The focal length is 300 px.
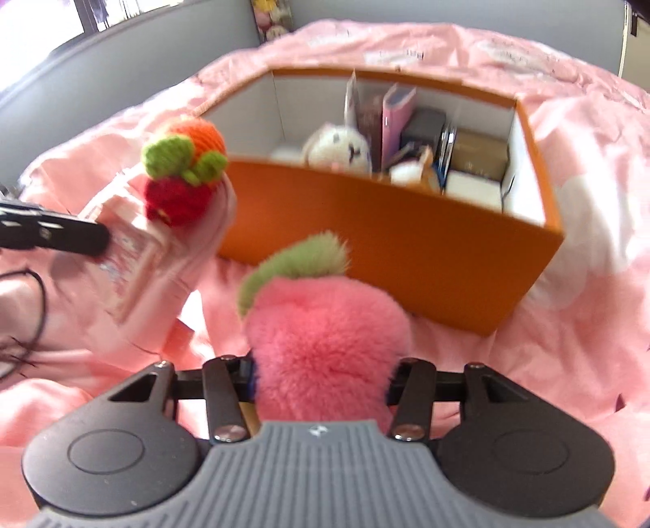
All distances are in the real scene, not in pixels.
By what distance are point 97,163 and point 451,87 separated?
44.5cm

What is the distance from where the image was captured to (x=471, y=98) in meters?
0.263

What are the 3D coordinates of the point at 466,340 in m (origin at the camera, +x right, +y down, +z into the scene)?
(0.117, 0.055, 0.222)

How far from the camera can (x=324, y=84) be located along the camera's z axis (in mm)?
322

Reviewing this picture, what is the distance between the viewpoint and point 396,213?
172 millimetres

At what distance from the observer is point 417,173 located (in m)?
0.235

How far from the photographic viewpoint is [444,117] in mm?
285

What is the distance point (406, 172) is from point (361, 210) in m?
0.086

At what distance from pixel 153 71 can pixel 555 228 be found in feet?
6.203

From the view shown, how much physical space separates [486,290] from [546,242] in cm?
6.0

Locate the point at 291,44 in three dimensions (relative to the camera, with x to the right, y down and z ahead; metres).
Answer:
(-0.094, -0.728, 0.765)

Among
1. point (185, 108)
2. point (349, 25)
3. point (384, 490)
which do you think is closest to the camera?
point (384, 490)

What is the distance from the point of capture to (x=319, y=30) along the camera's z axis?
91.3cm

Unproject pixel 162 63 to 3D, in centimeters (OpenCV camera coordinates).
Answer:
(-90.5, -119.7, 125.8)

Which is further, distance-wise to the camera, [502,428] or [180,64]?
[180,64]

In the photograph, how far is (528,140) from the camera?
196mm

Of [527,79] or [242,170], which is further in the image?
[527,79]

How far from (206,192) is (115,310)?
79 mm

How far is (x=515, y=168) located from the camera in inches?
9.03

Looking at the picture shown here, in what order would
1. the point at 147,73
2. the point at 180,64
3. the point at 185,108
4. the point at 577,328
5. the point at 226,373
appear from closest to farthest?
the point at 226,373, the point at 577,328, the point at 185,108, the point at 147,73, the point at 180,64

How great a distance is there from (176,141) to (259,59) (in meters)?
0.805

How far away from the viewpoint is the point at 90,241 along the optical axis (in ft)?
0.406

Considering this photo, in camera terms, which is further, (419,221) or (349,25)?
(349,25)
